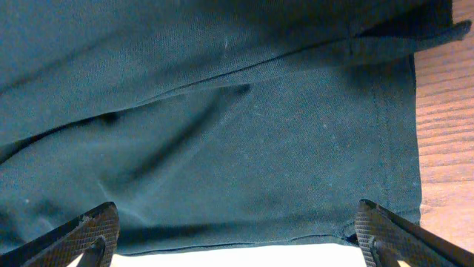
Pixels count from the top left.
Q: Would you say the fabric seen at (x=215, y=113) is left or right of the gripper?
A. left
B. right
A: A. left
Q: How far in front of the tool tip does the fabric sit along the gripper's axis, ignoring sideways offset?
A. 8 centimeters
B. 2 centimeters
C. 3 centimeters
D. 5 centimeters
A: A. 8 centimeters
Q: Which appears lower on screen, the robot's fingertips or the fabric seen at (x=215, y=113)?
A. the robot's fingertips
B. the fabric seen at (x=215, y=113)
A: A. the robot's fingertips
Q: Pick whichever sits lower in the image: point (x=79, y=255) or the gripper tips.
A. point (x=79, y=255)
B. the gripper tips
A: A. point (x=79, y=255)
